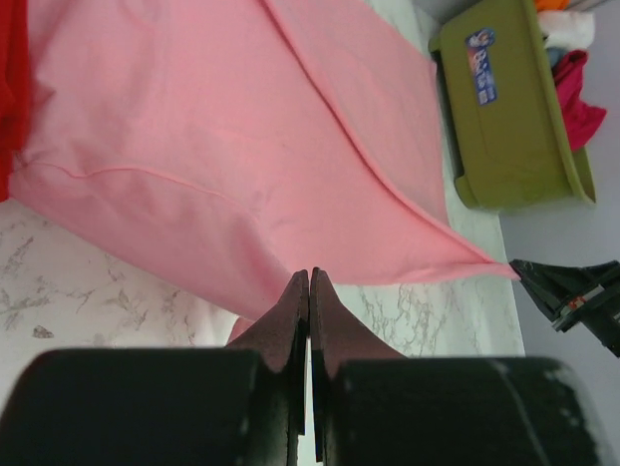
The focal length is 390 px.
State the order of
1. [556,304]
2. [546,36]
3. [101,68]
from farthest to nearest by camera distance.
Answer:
[546,36] > [556,304] > [101,68]

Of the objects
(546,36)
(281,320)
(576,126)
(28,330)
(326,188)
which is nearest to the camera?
(281,320)

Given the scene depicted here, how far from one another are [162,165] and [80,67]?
0.081m

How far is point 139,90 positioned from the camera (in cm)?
28.8

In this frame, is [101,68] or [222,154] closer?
[101,68]

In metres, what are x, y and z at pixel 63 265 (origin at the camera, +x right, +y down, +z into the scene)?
(-0.153, 0.020, 0.241)

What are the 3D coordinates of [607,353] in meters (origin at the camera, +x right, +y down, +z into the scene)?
(0.538, 0.218, 0.694)

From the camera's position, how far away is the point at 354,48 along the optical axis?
0.520 m

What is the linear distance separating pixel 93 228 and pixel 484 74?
0.598 m

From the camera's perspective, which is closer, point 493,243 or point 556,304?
point 556,304

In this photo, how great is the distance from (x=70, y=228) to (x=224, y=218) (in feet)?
0.341

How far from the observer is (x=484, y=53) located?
604 millimetres

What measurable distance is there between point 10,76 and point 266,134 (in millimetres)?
224

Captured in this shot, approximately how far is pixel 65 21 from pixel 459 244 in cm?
48.5

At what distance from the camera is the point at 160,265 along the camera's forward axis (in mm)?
265

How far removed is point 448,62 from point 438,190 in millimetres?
231

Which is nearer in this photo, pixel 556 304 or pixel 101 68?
pixel 101 68

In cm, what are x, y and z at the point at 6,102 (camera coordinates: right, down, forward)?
(-13.0, -5.6, 16.7)

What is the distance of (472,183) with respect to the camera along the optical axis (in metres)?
0.628

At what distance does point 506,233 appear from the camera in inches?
30.44

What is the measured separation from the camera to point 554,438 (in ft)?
0.095

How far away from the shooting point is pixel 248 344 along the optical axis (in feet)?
0.263

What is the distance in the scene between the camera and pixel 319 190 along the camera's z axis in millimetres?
414
